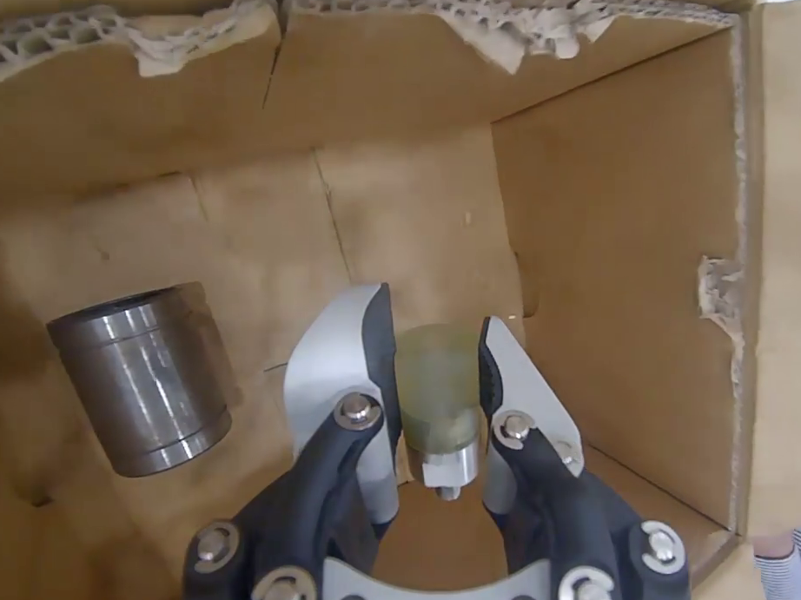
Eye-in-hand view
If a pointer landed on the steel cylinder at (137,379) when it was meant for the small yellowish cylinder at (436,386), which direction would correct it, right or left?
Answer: Right
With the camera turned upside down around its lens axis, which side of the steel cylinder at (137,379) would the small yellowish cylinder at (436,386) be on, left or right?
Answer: Left
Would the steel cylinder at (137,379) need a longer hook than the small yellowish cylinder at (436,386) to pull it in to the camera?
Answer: Yes
